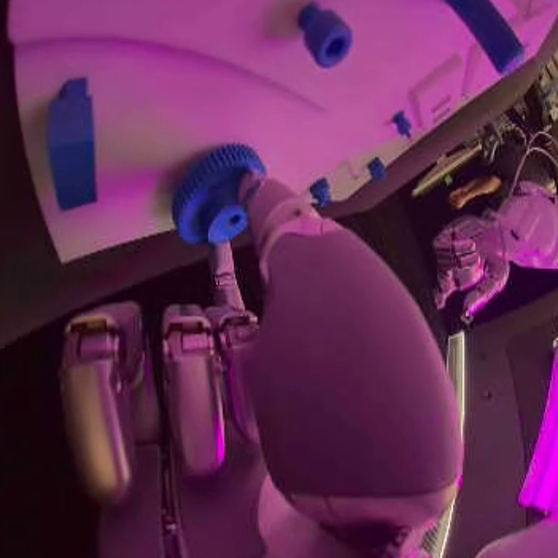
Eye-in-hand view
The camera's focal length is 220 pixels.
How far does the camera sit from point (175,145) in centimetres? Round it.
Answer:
9 centimetres.
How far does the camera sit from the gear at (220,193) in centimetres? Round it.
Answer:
11 centimetres.
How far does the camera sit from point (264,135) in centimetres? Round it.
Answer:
12 centimetres.
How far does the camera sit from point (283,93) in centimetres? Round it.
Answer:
9 centimetres.
